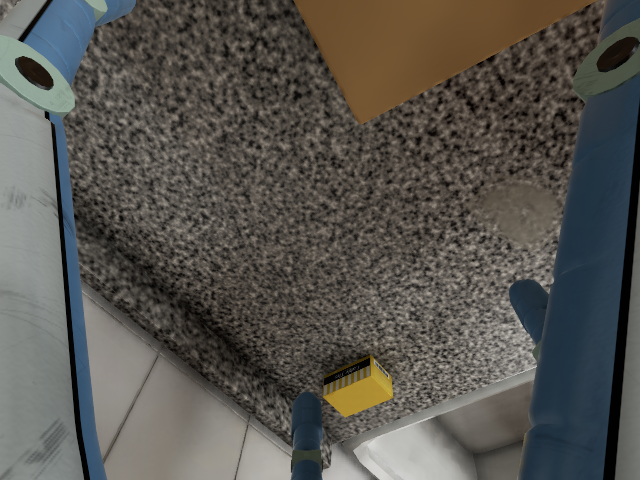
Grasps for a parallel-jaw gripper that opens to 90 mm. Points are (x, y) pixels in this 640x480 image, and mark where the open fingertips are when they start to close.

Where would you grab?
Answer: [[322, 385], [371, 354]]

